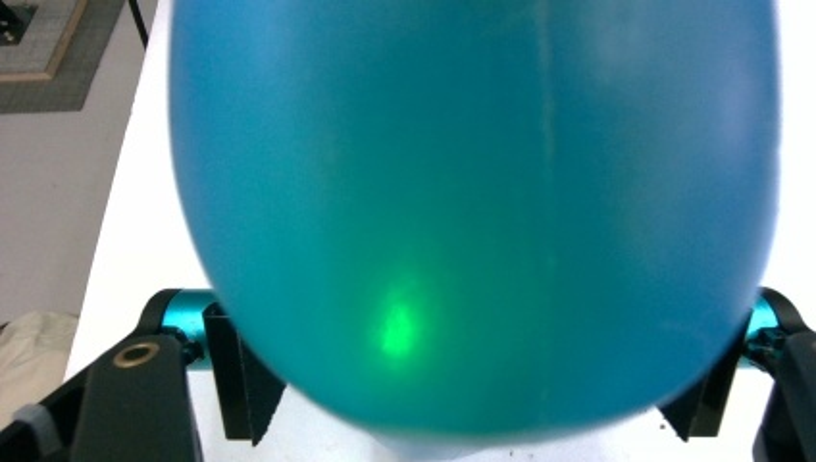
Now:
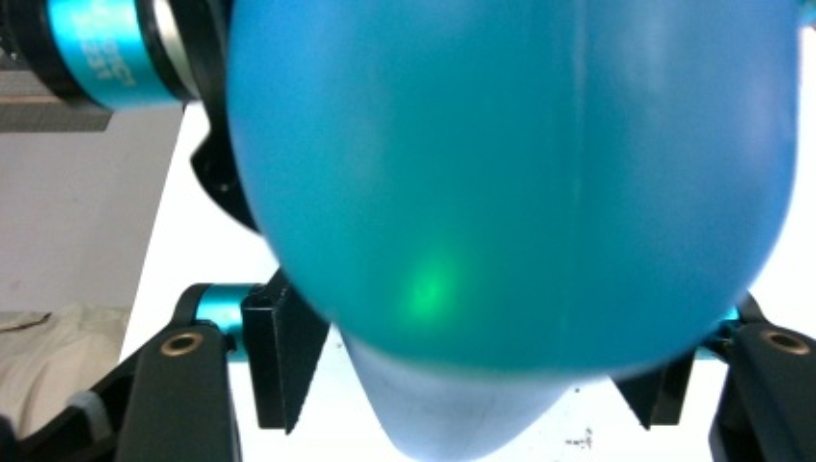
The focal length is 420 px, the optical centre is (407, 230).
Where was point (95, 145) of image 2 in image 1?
[71, 126]
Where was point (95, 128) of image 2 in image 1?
[70, 107]
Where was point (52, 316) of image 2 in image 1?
[7, 328]
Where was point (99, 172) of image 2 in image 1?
[78, 155]
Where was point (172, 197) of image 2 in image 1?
[125, 186]
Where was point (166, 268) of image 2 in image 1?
[119, 279]
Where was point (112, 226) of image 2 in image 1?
[96, 212]
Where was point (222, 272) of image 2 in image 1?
[191, 282]
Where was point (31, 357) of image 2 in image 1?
out of view
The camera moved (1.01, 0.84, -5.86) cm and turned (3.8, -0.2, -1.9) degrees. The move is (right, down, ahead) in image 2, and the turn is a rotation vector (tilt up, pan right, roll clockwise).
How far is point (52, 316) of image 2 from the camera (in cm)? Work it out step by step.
Match in image 1: (7, 328)
Lens distortion: small
With the camera's turn undone = (7, 328) rotated by (-3.8, 0.2, 1.9) degrees = (0, 344)
Parallax in x = 0 - 52 = -52 px
Pixels from centre = 0 - 407 = -407 px
Depth = (focal length * move right - pixels from centre * move ahead) / parallax = (420 * 1.01 - (-407) * (-5.86)) / (-52) = (424.2 - 2385.02) / (-52) = -1960.82 / (-52) = 37.7 cm
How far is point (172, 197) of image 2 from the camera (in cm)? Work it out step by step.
Match in image 1: (125, 186)
Lens distortion: small
With the camera's turn undone = (125, 186) rotated by (-3.8, 0.2, 1.9) degrees = (130, 205)
Parallax in x = 130 - 172 = -42 px
Pixels from centre = 130 - 407 = -277 px
Depth = (focal length * move right - pixels from centre * move ahead) / parallax = (420 * 1.01 - (-277) * (-5.86)) / (-42) = (424.2 - 1623.22) / (-42) = -1199.02 / (-42) = 28.5 cm
